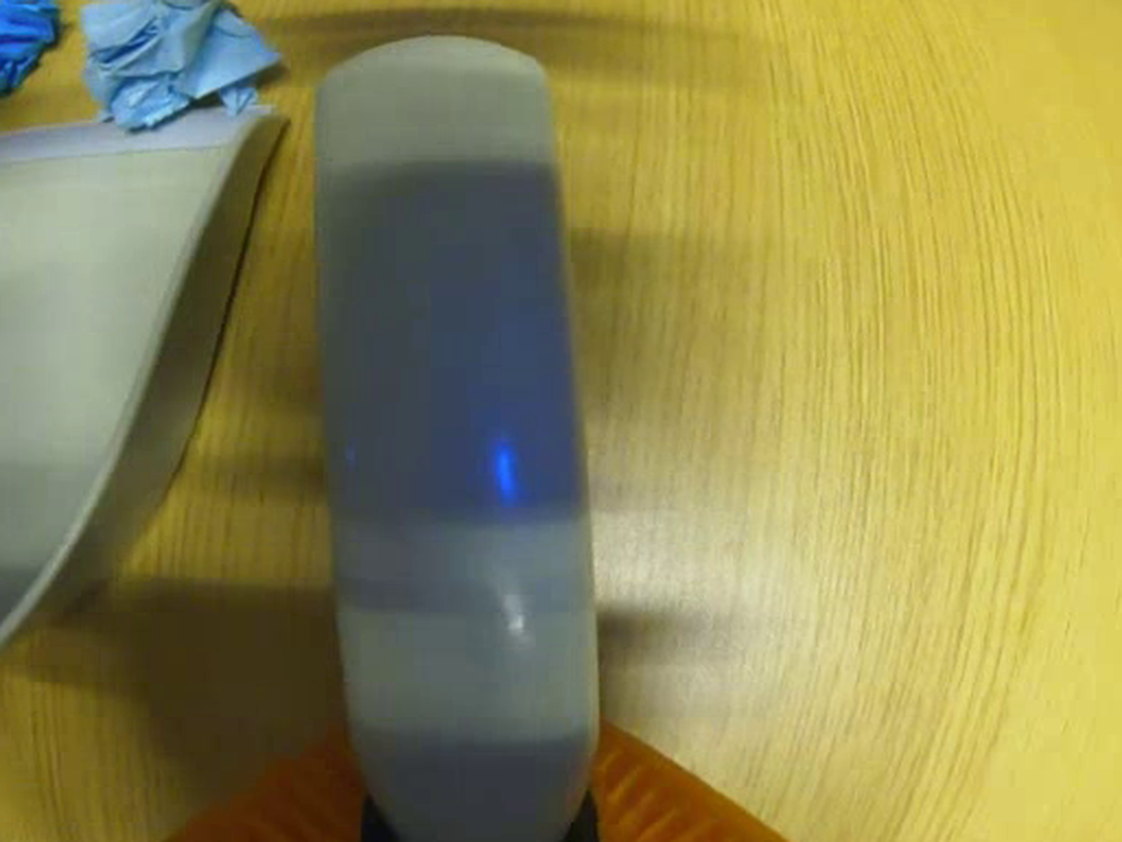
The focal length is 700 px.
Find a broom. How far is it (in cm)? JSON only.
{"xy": [456, 440], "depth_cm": 8.3}
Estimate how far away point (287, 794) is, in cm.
10.2
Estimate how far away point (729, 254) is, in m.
0.150
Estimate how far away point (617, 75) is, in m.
0.155
